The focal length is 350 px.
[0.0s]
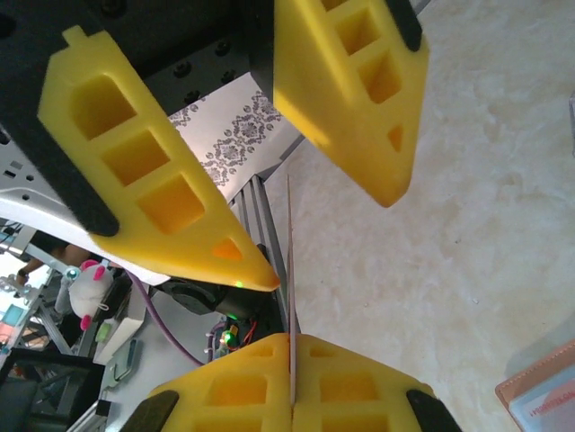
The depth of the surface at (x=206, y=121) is 657 mm.
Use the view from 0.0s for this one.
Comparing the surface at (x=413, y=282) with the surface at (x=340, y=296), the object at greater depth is the surface at (x=340, y=296).
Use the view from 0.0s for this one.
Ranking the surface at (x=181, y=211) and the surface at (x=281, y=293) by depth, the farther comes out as the surface at (x=281, y=293).
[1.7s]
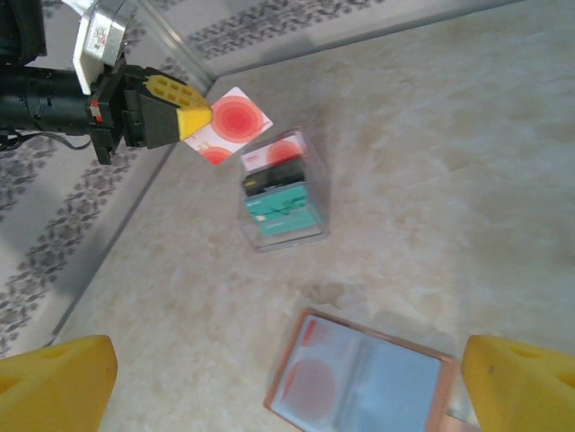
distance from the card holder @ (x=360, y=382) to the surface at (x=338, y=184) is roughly 237 mm
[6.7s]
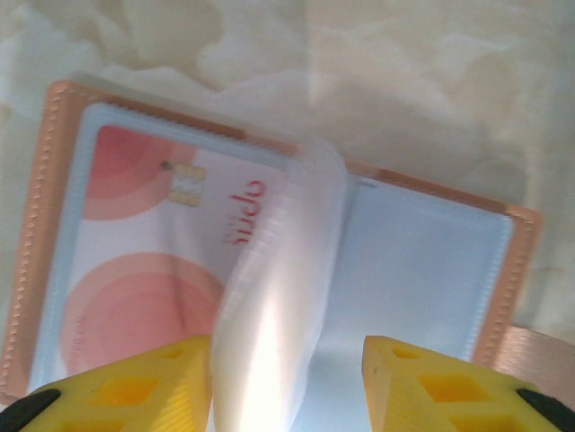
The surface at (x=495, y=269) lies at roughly 115 mm from the camera.
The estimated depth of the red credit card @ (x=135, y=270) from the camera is 104 mm.
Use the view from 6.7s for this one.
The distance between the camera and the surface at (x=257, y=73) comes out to 111 mm.
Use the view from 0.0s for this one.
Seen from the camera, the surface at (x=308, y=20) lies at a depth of 81 mm.
